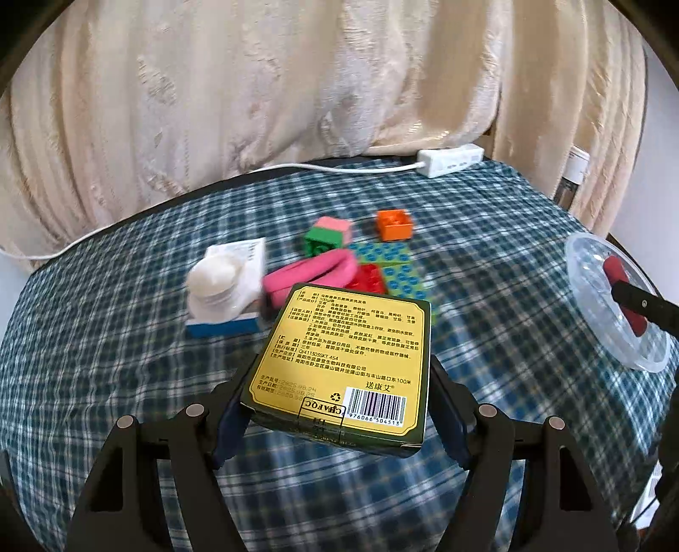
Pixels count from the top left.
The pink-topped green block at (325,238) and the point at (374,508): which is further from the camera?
the pink-topped green block at (325,238)
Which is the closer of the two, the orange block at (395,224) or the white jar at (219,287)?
the white jar
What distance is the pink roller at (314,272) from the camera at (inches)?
8.1 in
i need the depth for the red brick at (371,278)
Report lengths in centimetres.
21.3 cm
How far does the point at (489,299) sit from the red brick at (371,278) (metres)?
0.116 m
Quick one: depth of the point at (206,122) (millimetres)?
319 mm
